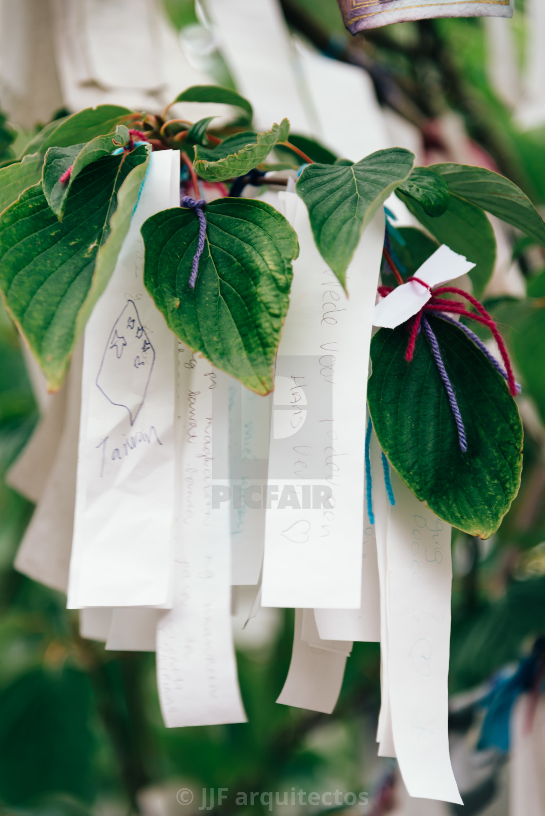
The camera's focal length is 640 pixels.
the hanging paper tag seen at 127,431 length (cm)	16
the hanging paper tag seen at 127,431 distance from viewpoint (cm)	22
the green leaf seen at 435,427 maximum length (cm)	8
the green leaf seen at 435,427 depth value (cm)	22
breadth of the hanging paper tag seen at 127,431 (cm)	3
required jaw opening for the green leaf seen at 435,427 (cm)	5
